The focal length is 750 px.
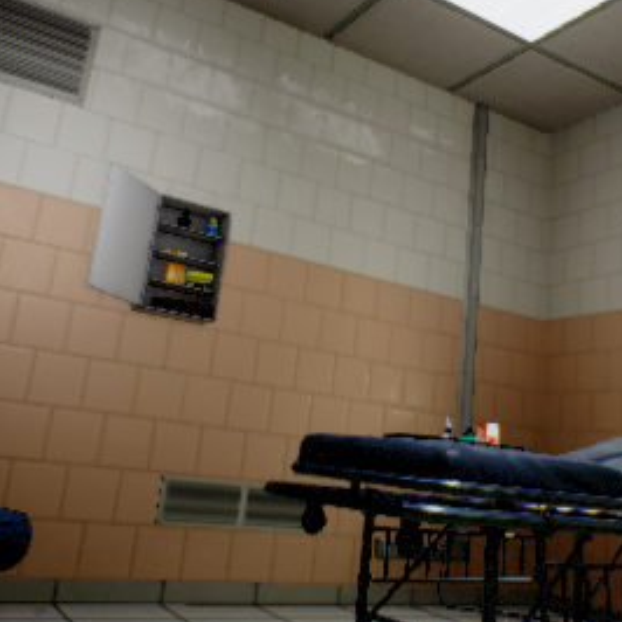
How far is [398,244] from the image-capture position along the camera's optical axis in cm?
473

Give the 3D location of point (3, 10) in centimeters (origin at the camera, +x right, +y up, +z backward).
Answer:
(-153, 151, -367)

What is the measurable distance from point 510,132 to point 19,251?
3499mm

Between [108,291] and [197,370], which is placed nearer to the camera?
[108,291]

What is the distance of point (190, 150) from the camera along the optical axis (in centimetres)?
409

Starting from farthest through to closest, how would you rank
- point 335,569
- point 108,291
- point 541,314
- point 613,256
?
point 541,314 → point 613,256 → point 335,569 → point 108,291

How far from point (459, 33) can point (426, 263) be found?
144 centimetres

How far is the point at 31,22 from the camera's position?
373 cm

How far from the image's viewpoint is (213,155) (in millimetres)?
4159

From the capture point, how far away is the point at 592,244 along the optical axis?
500 centimetres

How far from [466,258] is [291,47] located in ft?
5.86

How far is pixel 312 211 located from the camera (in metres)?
4.43

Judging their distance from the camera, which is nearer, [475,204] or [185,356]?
[185,356]

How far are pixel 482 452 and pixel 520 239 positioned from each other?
3.36 m

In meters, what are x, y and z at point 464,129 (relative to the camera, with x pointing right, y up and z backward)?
(1.08, 1.29, -5.12)

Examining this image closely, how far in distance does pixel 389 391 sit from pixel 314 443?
2000 millimetres

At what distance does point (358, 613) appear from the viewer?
8.78ft

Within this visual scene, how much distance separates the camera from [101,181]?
3.83 metres

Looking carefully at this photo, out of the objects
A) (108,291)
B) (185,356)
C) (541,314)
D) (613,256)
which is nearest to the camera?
(108,291)

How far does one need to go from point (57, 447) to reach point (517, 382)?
2984 mm

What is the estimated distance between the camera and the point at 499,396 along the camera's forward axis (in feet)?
16.4

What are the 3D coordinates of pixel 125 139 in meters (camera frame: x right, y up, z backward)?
(-0.98, 0.92, -3.92)
